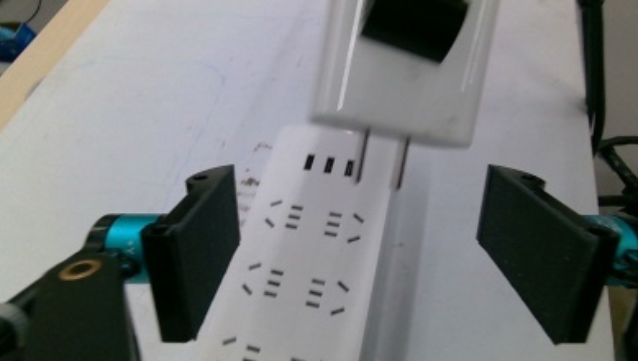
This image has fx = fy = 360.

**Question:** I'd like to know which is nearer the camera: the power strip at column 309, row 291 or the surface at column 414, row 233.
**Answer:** the power strip at column 309, row 291

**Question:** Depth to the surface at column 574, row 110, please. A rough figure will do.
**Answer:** roughly 27 centimetres

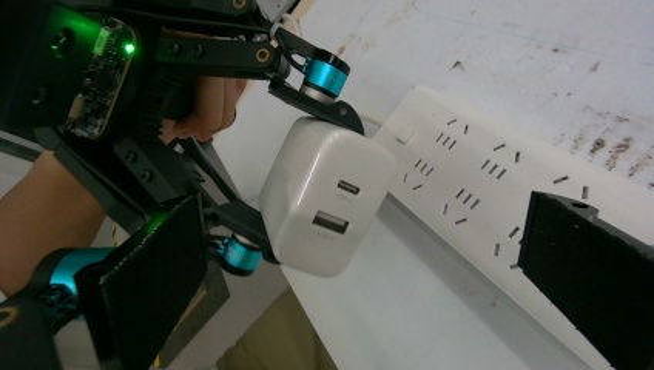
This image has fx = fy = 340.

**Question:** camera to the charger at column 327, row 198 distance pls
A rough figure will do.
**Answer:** roughly 11 centimetres

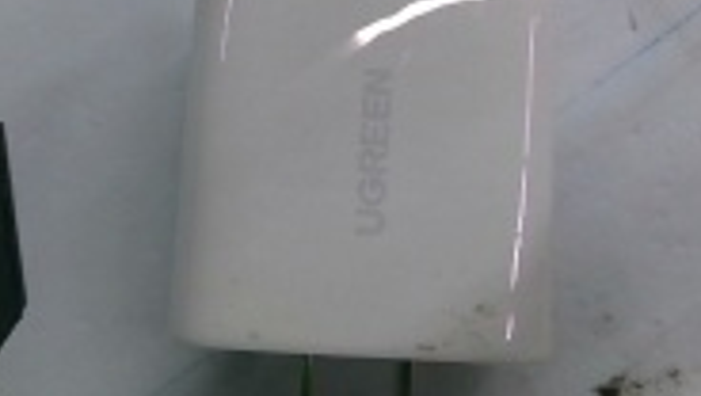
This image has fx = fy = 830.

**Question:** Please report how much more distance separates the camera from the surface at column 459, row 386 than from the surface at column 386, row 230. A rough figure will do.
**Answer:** roughly 3 centimetres

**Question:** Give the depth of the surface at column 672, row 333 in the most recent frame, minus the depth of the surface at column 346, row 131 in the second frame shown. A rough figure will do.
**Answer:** 3 centimetres

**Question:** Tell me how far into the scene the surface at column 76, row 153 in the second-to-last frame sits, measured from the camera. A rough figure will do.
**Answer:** roughly 13 centimetres

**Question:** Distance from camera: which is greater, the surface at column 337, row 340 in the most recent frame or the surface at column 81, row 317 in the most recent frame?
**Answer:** the surface at column 81, row 317 in the most recent frame

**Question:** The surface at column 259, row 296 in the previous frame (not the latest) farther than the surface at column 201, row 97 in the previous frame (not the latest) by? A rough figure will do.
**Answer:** roughly 116 centimetres

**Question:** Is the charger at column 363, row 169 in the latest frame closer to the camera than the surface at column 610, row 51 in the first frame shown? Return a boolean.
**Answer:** true

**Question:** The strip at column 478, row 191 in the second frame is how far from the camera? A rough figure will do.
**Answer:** roughly 22 centimetres

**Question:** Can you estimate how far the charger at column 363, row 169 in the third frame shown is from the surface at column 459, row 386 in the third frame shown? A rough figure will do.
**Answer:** roughly 4 centimetres

